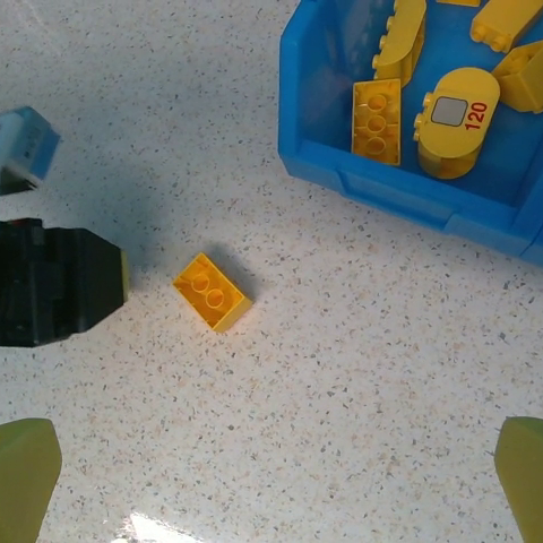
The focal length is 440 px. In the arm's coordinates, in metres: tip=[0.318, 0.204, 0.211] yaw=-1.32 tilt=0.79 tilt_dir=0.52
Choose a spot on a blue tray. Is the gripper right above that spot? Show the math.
Blue tray: at (393, 187)
Going straight down, the gripper lands at: (357, 421)
Error right in the picture: about 0.034 m
Error up in the picture: about 0.128 m
Picture right, in the arm's axes = (cos(yaw), sin(yaw)) = (cos(-1.32), sin(-1.32)) = (0.248, -0.969)
Picture up, in the arm's axes = (-sin(yaw), cos(yaw)) = (0.969, 0.248)
Move = error right * picture right + error up * picture up = 0.034 * (0.248, -0.969) + 0.128 * (0.969, 0.248) = (0.132, -0.001) m
Target = tip + move = (0.318, 0.204) + (0.132, -0.001) = (0.450, 0.203) m
Length of the move = sqrt(0.132^2 + (-0.001)^2) = 0.132 m
Lined up (within 0.02 m)? 0.132 >= 0.02, so no
